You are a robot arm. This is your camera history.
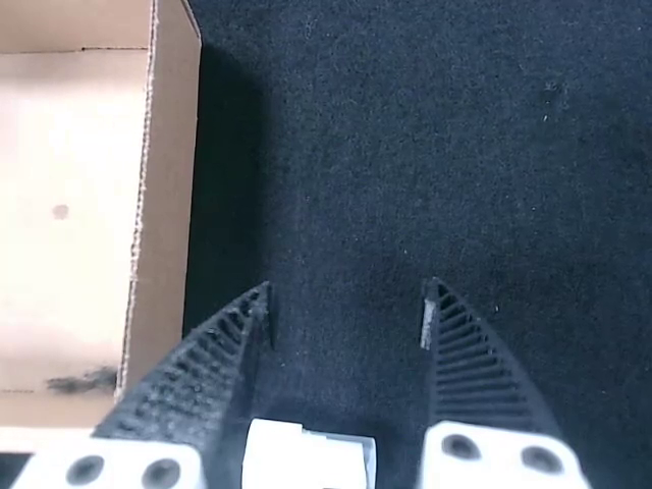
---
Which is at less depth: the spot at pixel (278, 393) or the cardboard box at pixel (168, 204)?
The cardboard box at pixel (168, 204).

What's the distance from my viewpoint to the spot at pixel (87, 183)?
184 millimetres.

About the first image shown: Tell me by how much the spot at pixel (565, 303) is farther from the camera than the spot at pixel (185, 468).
91 millimetres.

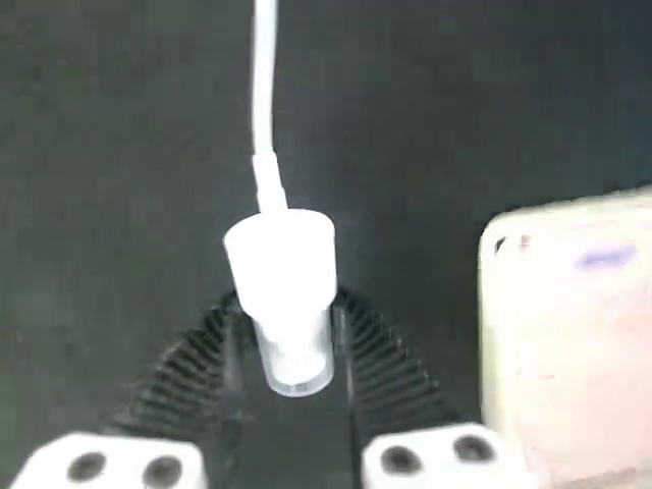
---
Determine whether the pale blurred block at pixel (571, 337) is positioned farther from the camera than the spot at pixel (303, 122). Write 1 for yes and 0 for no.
1

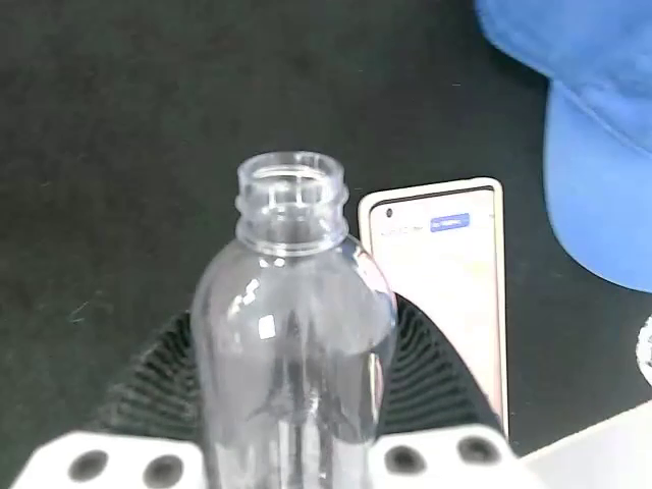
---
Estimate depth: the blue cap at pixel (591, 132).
229 millimetres.

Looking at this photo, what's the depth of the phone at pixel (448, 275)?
242 millimetres.

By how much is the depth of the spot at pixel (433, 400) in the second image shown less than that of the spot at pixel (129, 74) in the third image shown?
103 millimetres.

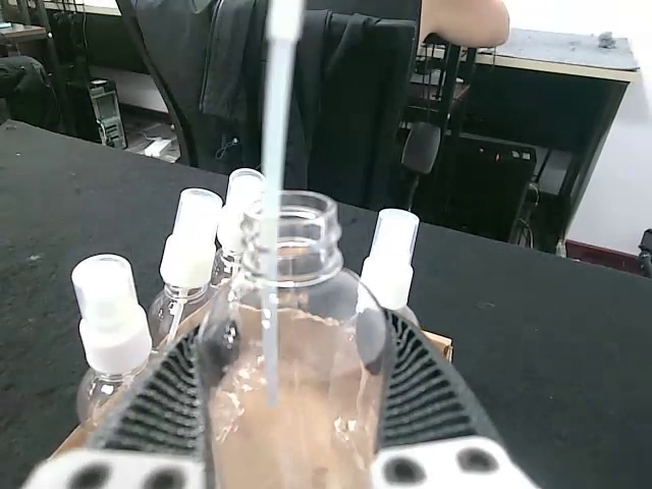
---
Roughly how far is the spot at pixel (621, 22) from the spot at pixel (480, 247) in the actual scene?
1441 millimetres.

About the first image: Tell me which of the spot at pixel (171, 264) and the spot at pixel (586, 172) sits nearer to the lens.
The spot at pixel (171, 264).

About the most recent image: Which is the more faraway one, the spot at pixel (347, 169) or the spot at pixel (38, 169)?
The spot at pixel (347, 169).

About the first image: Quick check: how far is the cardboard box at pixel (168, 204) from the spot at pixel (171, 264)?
19 millimetres.

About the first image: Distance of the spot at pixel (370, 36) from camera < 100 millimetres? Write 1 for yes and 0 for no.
0

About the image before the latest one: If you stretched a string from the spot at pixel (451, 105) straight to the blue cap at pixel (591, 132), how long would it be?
70 millimetres.

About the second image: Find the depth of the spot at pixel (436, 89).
158 millimetres.

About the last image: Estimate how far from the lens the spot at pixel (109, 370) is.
158 millimetres.

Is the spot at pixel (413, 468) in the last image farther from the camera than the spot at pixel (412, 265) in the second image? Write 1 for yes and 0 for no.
0

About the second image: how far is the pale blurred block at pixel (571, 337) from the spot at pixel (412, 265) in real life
73 millimetres.

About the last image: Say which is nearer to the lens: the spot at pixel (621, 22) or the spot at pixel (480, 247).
The spot at pixel (480, 247).

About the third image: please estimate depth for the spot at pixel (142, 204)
203 millimetres.

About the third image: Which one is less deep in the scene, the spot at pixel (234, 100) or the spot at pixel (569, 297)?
The spot at pixel (234, 100).

